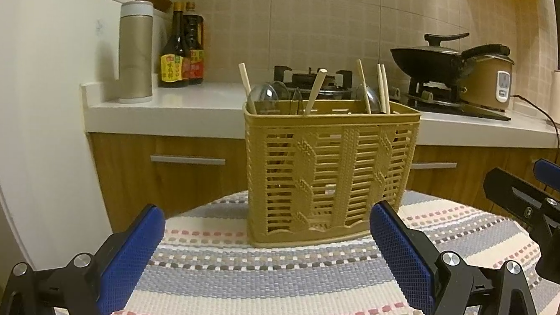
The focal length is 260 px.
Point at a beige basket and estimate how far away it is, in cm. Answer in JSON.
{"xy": [317, 171], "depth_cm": 23.3}
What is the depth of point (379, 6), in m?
0.88
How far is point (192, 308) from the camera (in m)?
0.17
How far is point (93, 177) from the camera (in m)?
0.44
